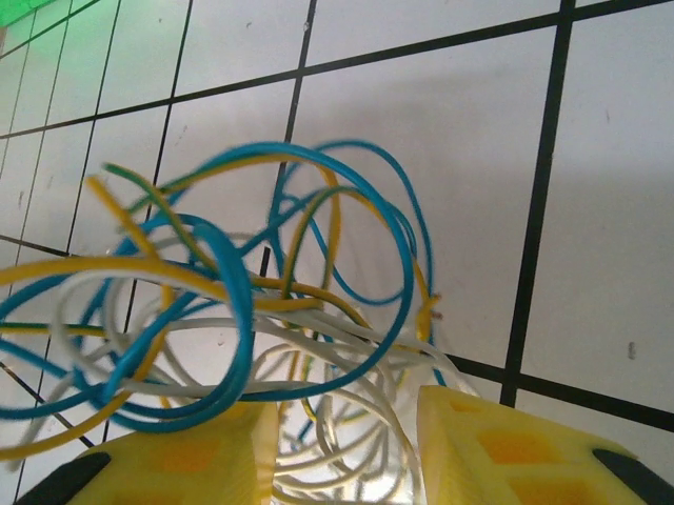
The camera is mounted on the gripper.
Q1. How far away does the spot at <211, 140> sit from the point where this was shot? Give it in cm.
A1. 20.5 cm.

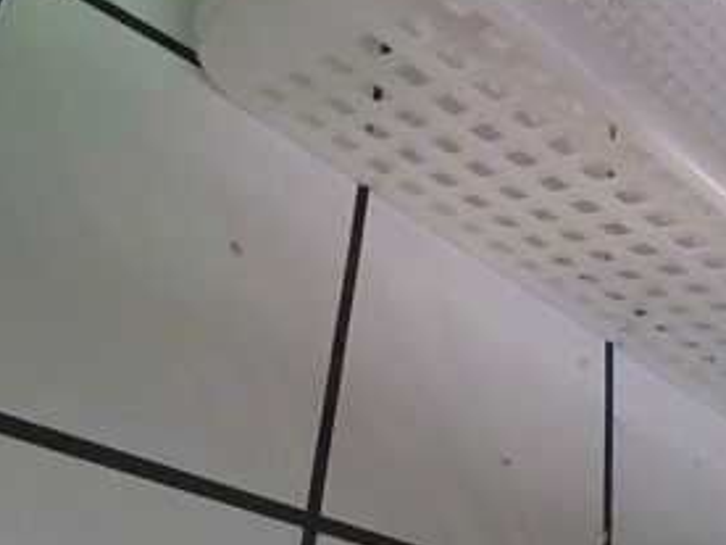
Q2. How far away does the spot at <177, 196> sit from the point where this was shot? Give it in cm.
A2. 24.2 cm.

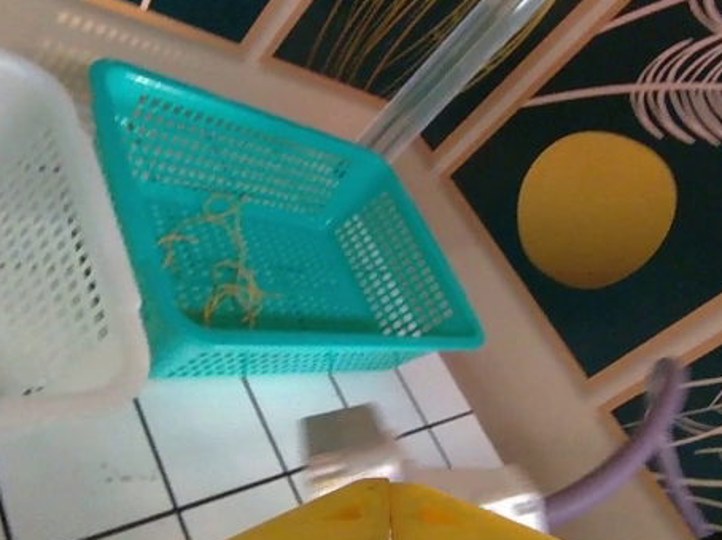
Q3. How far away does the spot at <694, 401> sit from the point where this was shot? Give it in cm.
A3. 63.4 cm.

